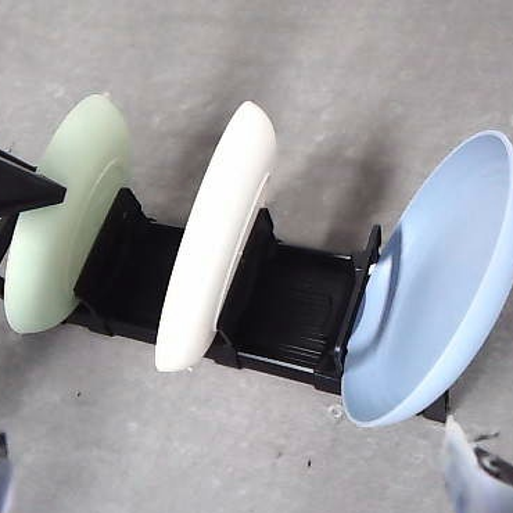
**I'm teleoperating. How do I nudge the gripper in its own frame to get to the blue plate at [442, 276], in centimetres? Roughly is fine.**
14 cm to the right, 4 cm down, 28 cm forward

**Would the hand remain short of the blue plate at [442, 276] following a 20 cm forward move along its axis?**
yes

